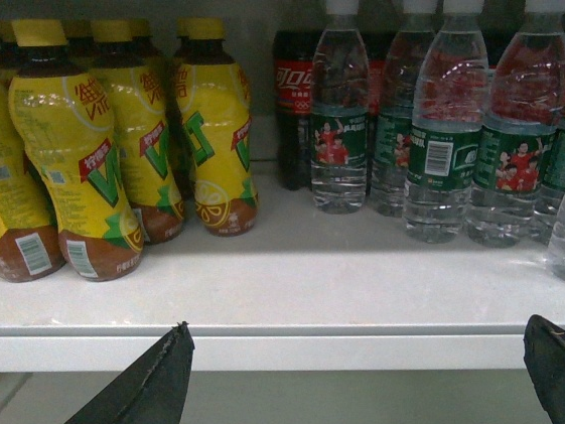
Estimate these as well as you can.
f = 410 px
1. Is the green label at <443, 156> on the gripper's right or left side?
right
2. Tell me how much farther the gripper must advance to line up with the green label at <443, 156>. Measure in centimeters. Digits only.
28.8
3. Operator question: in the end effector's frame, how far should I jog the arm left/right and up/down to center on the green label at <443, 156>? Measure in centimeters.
10.8 to the right, then 4.2 down
